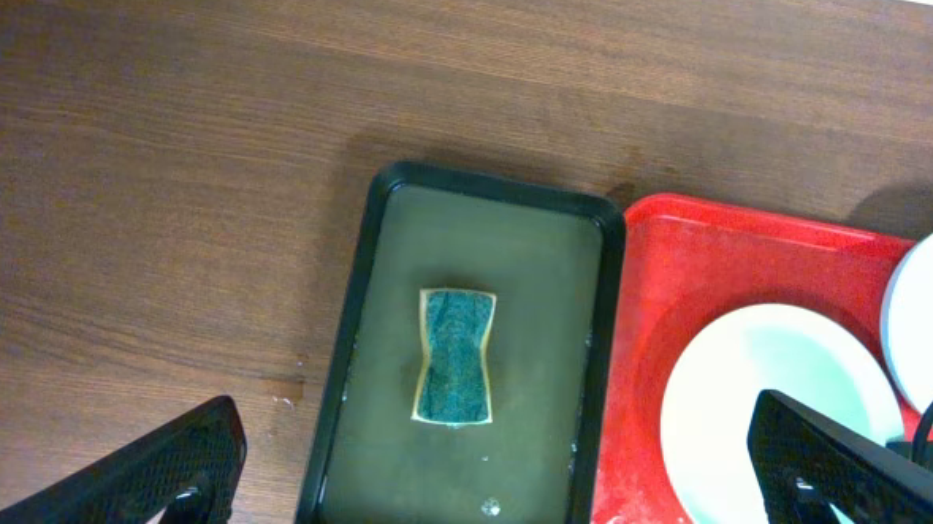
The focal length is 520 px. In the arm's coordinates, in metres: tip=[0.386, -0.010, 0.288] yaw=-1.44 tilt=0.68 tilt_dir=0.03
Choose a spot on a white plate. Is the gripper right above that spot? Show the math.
White plate: at (772, 347)
Where the gripper would land: (466, 375)
Error right in the image ≈ 0.240 m
Error up in the image ≈ 0.021 m
Image right, in the arm's axes = (cos(yaw), sin(yaw)) = (cos(-1.44), sin(-1.44)) = (0.130, -0.991)
Image up, in the arm's axes = (-sin(yaw), cos(yaw)) = (0.991, 0.130)
Move = error right × image right + error up × image up = 0.240 × (0.130, -0.991) + 0.021 × (0.991, 0.130) = (0.052, -0.235) m
New position = tip + move = (0.386, -0.010) + (0.052, -0.235) = (0.438, -0.245) m
Distance to move = √(0.052² + (-0.235)²) = 0.241 m
Lined up (within 0.02 m)? 0.241 ≥ 0.02, so no
